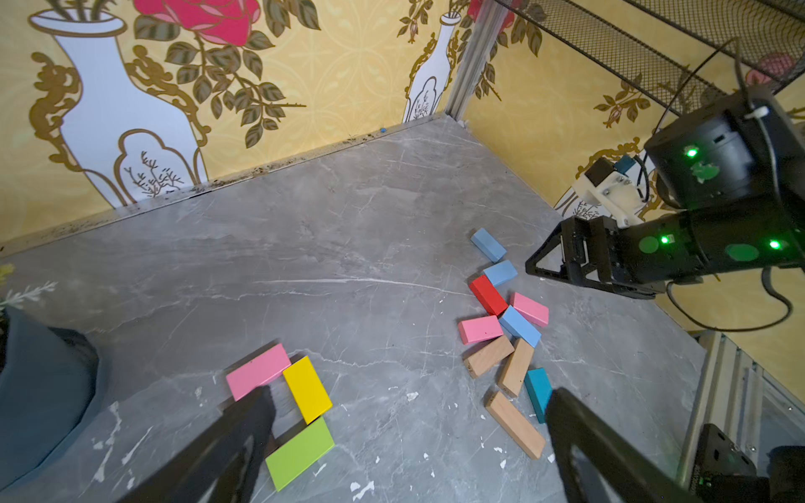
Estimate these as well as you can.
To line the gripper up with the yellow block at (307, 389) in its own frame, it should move 11 centimetres left and 19 centimetres down.
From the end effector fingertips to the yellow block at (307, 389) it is 26 centimetres.
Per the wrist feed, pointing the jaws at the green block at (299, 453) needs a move down.
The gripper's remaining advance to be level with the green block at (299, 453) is 10 centimetres.
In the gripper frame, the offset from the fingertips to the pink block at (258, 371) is 16 centimetres left, 17 centimetres down and 15 centimetres forward.
